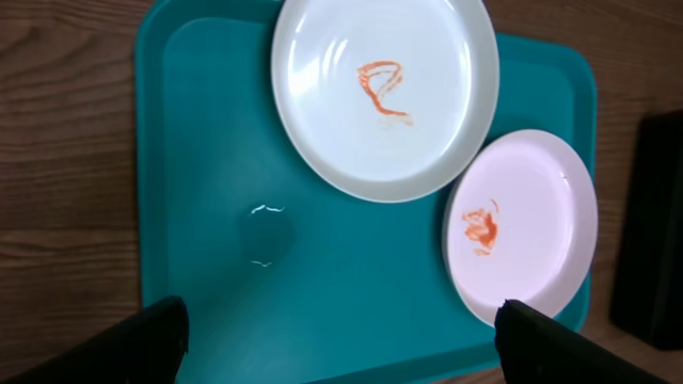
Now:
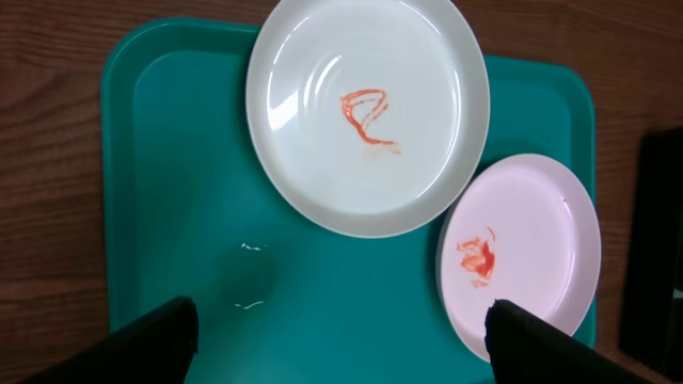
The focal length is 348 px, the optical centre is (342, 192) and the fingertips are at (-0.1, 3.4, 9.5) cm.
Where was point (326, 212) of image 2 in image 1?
[342, 177]
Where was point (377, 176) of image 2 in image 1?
[390, 145]
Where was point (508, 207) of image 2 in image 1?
[511, 181]
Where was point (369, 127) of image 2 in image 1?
[384, 98]
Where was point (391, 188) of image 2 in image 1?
[402, 156]
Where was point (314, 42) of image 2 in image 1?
[334, 14]
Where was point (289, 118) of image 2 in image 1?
[309, 86]
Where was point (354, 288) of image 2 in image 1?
[366, 250]
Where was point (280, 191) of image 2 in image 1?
[302, 155]
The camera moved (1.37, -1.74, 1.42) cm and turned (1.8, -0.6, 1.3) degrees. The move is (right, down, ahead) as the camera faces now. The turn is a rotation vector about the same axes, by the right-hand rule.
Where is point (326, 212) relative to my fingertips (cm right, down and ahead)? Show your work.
In image 1: (342, 177)
Lens distortion: small
Without the rotation = (342, 177) rotated by (-1.8, 0.6, -1.3) degrees = (345, 188)
Disparity in y = 188 - 212 = -24 px
Pixels from centre = 188 - 192 = -4 px
Depth = (focal length × move down - pixels from centre × move ahead) / disparity = (348 × (-1.74) - (-4) × 1.42) / (-24) = (-605.52 - (-5.68)) / (-24) = -599.84 / (-24) = 25.0 cm
Right of the camera = (x - centre x) × depth / focal length = (326 - 342) × 25.0 / 348 = -1.1 cm
Down from the camera = (y - centre y) × depth / focal length = (212 - 192) × 25.0 / 348 = 1.4 cm
From the fingertips = (right, down, depth) - fingertips = (-1.1, 1.4, 25.0) - (-0.1, 3.4, 9.5) = (-1.0, -2.0, 15.5) cm
Between the fingers? no
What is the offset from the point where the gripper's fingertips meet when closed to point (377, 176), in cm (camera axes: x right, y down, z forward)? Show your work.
In image 1: (390, 145)
Lens distortion: small
Without the rotation = (390, 145) rotated by (-1.8, 0.6, -1.3) degrees = (393, 155)
Disparity in y = 155 - 176 = -21 px
Pixels from centre = 155 - 192 = -37 px
Depth = (focal length × move down - pixels from centre × move ahead) / disparity = (348 × (-1.74) - (-37) × 1.42) / (-21) = (-605.52 - (-52.54)) / (-21) = -552.98 / (-21) = 26.3 cm
Right of the camera = (x - centre x) × depth / focal length = (377 - 342) × 26.3 / 348 = 2.6 cm
Down from the camera = (y - centre y) × depth / focal length = (176 - 192) × 26.3 / 348 = -1.2 cm
From the fingertips = (right, down, depth) - fingertips = (2.6, -1.2, 26.3) - (-0.1, 3.4, 9.5) = (2.7, -4.6, 16.8) cm
Between the fingers? no
